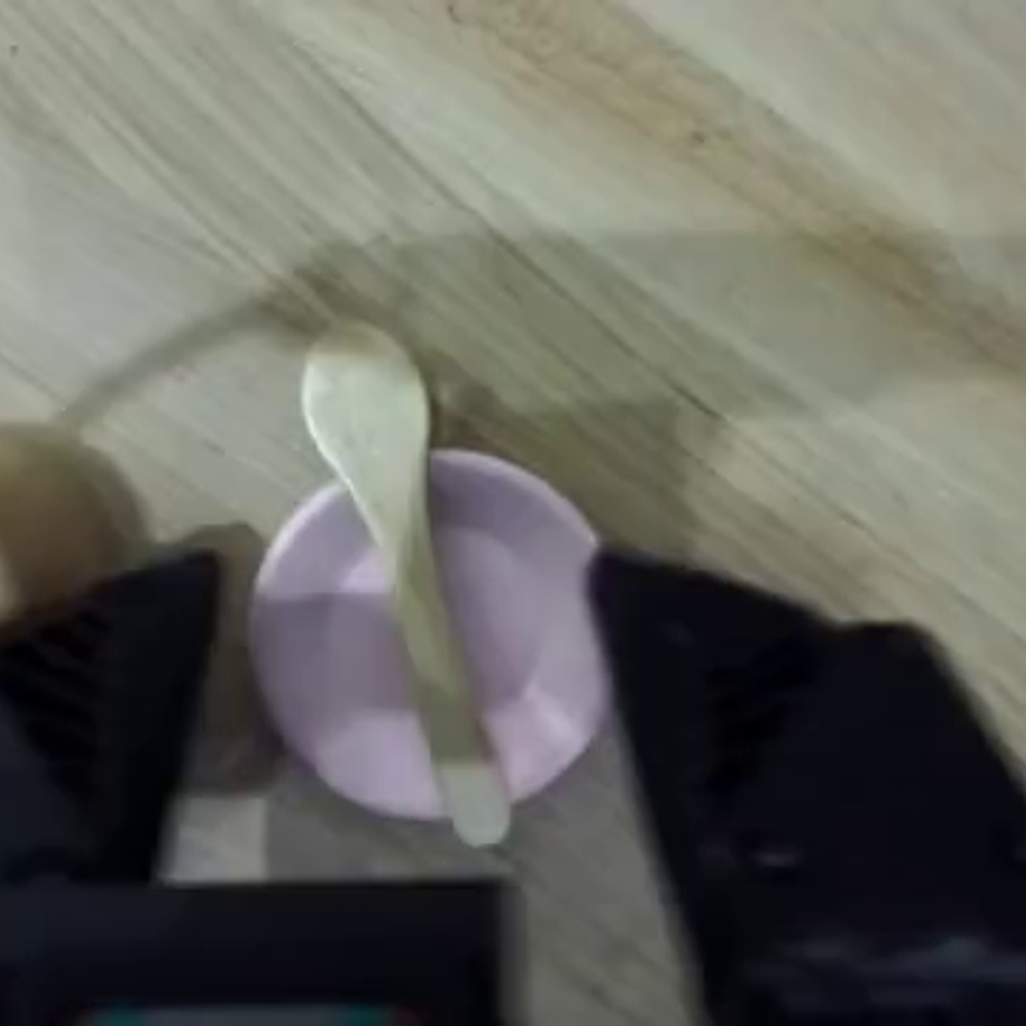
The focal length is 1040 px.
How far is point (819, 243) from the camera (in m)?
0.221
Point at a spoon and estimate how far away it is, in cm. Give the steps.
Pixel: (363, 383)
Edge pixels: (339, 325), (507, 828)
Apparent size = √((507 - 339)² + (828 - 325)²) = 530 px
Physical size ≈ 11.3 cm
Depth = focal length × physical size / apparent size = 1040 × 11.3 / 530 = 22.2 cm
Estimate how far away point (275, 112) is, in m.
0.220
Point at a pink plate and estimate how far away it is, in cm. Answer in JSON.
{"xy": [514, 540], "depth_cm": 22.0}
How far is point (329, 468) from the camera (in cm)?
22.7
